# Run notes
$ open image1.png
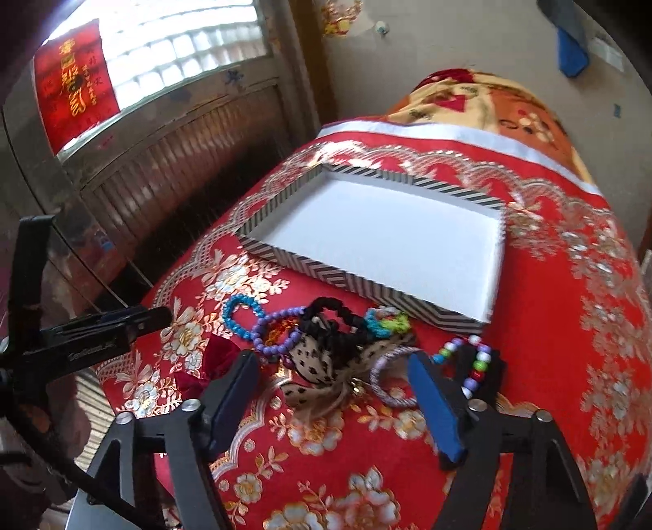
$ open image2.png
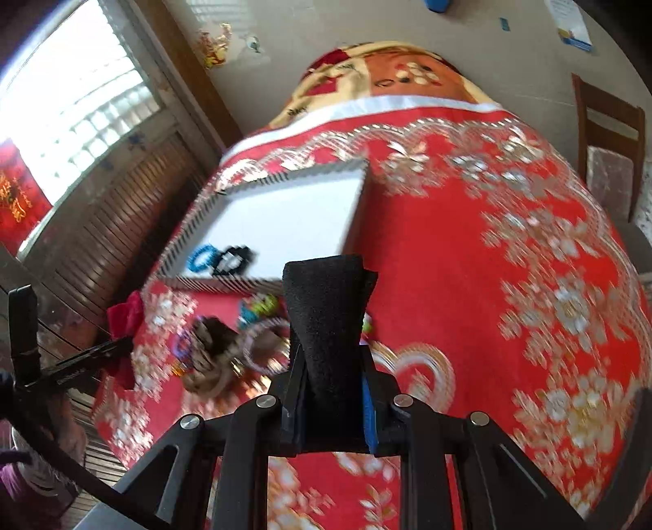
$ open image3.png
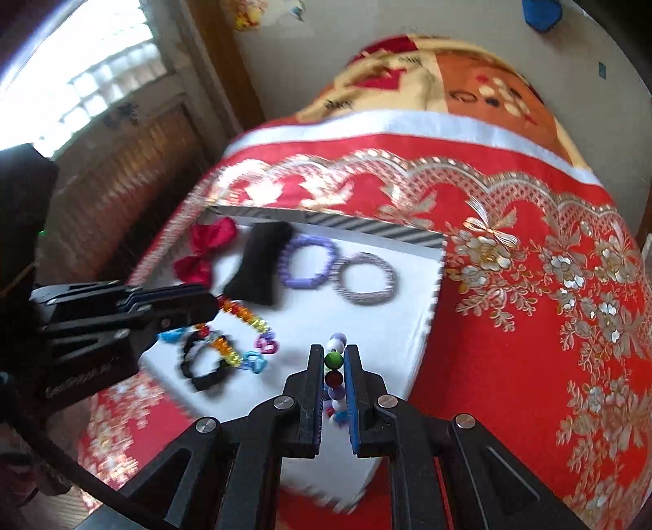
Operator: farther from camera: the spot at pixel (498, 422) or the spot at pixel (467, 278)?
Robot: The spot at pixel (467, 278)
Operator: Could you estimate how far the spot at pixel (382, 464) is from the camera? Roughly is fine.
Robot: 15 centimetres
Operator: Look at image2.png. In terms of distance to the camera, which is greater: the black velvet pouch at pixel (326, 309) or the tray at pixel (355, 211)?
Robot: The tray
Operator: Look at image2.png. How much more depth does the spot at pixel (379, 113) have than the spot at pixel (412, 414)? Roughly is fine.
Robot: 34 centimetres
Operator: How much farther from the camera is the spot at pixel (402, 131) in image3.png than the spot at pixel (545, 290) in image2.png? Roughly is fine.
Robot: 12 centimetres
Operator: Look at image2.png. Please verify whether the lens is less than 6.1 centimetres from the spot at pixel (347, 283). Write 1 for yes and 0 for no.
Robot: 0
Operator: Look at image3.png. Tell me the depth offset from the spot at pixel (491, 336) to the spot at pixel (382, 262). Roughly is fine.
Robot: 6 centimetres
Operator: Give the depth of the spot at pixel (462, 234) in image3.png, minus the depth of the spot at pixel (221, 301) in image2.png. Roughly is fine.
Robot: -7 centimetres
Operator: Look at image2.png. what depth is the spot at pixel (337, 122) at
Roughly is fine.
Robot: 44 centimetres
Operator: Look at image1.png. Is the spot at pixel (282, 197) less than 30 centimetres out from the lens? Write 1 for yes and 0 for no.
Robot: 0
